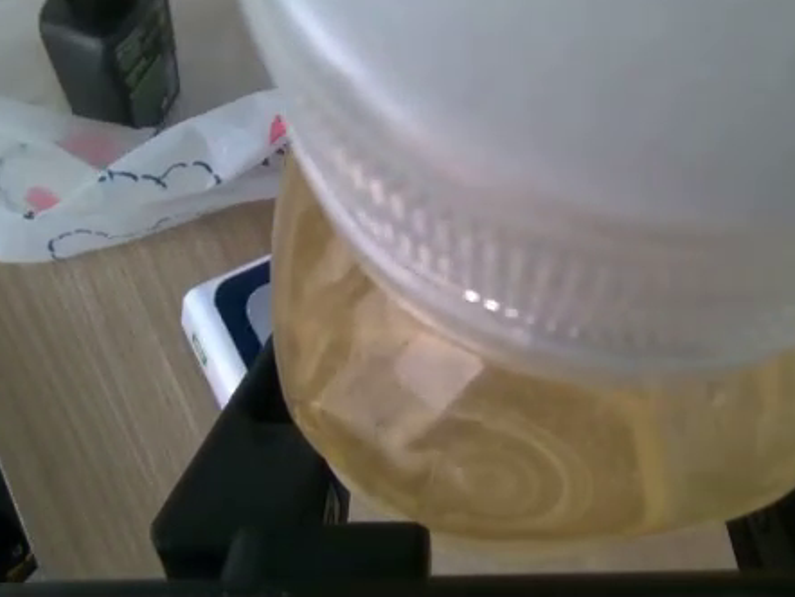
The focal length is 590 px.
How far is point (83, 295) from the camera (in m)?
0.316
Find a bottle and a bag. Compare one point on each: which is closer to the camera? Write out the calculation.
Bottle: at (103, 20), depth ≈ 29.2 cm
Bag: at (60, 184), depth ≈ 26.1 cm
Comparison: 26.1 < 29.2
Answer: bag
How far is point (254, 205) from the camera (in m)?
0.377
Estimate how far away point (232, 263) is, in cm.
35.4
